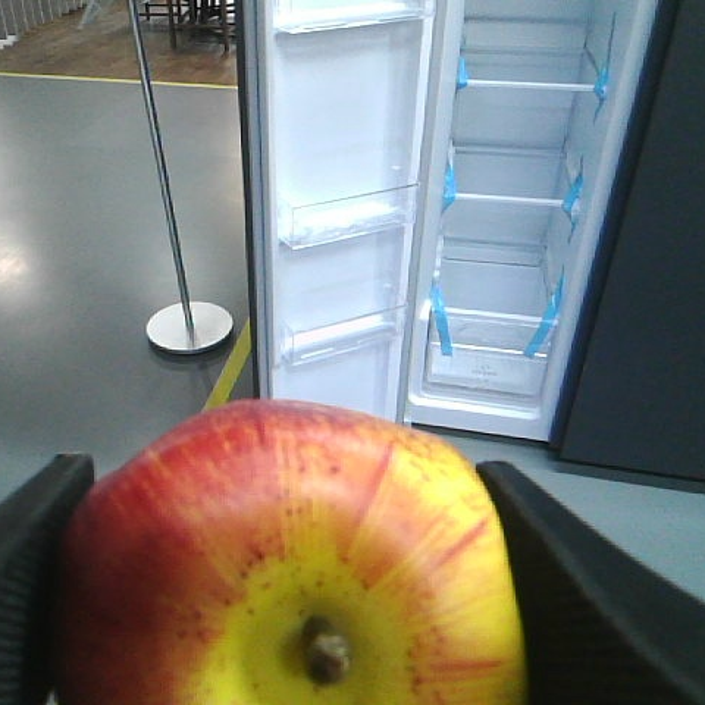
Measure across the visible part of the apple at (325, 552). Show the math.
Physical span ≈ 5.9 cm
Edges: (60, 552), (504, 552)
Span in the image = 504 − 60 = 444 px
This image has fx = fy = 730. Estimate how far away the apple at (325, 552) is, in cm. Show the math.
Distance = focal length × physical span ÷ span in the image = 730 × 5.9 ÷ 444 = 9.7 cm
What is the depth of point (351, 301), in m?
1.532
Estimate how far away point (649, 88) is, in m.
1.303
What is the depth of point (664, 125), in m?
1.300
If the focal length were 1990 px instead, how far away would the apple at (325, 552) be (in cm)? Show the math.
Distance = focal length × physical span ÷ span in the image = 1990 × 5.9 ÷ 444 = 26.4 cm
